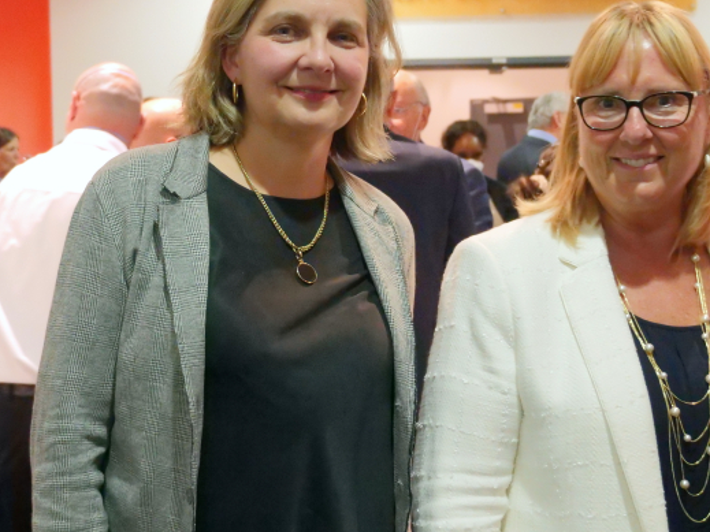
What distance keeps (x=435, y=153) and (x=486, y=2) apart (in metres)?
4.43

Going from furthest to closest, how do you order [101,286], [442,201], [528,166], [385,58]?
1. [528,166]
2. [442,201]
3. [385,58]
4. [101,286]

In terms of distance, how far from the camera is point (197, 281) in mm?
1528

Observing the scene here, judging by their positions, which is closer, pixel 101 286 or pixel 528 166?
pixel 101 286

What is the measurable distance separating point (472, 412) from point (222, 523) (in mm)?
409

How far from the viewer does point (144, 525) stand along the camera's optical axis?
1.55 metres

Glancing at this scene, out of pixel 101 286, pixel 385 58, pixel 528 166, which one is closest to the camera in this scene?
pixel 101 286

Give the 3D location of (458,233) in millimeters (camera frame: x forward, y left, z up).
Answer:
(3299, -325, 103)

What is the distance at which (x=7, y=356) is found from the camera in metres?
3.24

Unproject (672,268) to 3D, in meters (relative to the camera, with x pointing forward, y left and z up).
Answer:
(1.79, -0.54, 0.00)

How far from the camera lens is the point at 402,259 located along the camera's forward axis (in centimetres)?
183

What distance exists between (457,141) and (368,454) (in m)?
5.50

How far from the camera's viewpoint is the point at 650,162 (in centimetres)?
166

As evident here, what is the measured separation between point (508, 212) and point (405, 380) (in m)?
4.00

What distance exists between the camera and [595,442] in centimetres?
156

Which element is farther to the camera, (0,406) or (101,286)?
(0,406)

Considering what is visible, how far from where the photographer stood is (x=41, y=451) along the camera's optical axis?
5.01 ft

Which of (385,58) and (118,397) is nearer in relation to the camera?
(118,397)

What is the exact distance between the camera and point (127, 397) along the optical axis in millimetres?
1542

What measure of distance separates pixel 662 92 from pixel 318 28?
21.5 inches

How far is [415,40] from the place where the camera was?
738 centimetres

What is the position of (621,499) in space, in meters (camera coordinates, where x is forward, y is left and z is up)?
(1.56, -0.39, -0.35)

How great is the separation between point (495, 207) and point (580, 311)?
4.14m
